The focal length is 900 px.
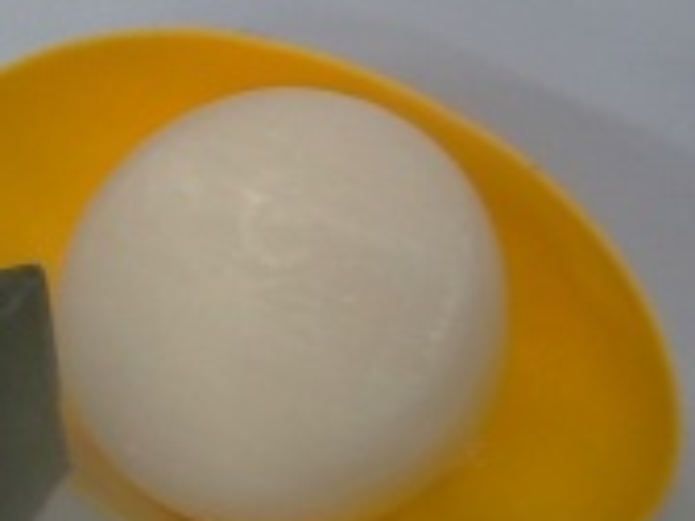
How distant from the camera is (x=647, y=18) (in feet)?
0.636

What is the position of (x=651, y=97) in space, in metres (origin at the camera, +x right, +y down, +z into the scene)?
(0.066, -0.035, 0.188)

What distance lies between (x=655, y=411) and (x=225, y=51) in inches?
3.92

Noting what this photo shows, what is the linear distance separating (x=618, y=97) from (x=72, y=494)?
141 mm

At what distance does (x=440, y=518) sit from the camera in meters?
0.158

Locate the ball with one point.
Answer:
(283, 341)

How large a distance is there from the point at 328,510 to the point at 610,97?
107 millimetres

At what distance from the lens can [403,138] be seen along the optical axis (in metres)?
0.146

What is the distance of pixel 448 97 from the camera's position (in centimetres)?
19.8

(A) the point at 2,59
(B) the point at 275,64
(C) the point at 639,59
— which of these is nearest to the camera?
(B) the point at 275,64

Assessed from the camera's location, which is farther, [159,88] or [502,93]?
[502,93]

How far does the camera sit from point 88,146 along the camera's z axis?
164 millimetres

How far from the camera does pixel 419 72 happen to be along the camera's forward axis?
0.659 ft

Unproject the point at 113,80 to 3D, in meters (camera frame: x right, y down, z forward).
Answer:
(-0.040, -0.031, 0.158)

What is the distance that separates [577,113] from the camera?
191 millimetres

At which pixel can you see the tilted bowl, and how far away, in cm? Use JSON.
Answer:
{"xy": [572, 456], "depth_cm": 16.1}

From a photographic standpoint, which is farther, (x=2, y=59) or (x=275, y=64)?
(x=2, y=59)

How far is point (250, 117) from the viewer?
0.490 feet

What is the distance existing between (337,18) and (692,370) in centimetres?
11.1
